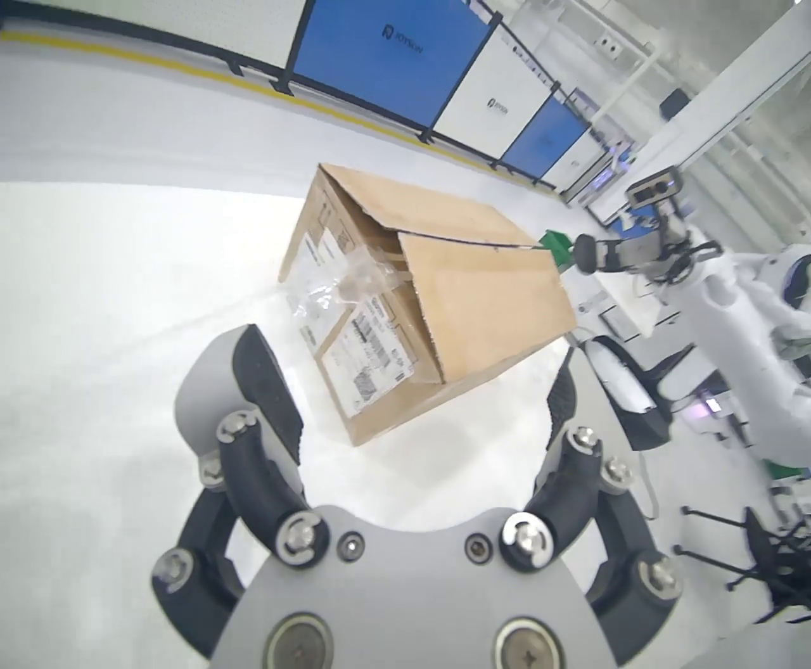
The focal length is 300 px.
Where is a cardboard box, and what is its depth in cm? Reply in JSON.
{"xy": [469, 307], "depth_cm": 26.6}
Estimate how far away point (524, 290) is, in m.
0.357
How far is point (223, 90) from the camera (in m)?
1.651
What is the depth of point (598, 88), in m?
4.386
